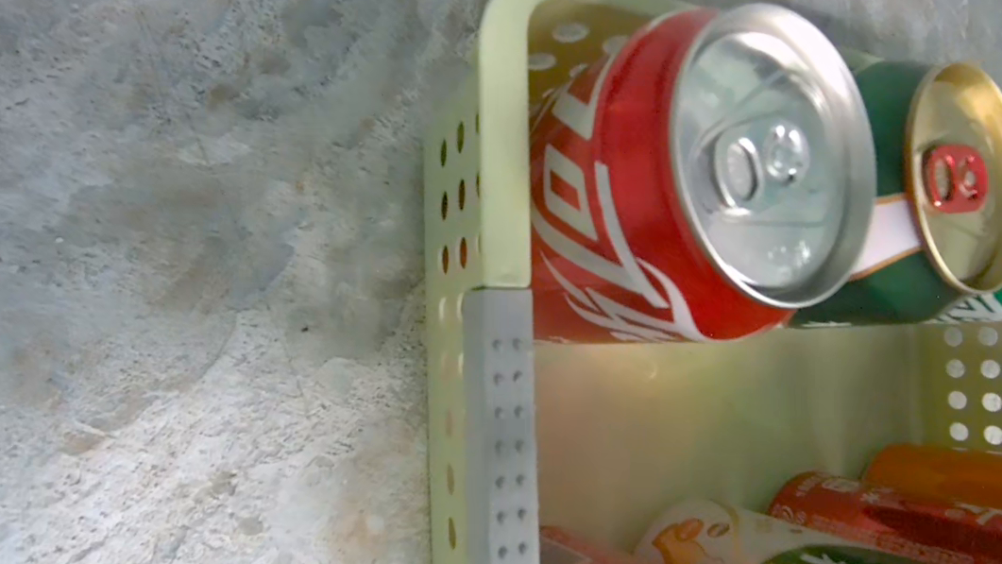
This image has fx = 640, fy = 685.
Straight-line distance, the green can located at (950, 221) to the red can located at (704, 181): 8 centimetres.
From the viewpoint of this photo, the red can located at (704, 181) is 11 centimetres away.
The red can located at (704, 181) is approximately 7 centimetres in width.
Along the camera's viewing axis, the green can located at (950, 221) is 15 centimetres out.
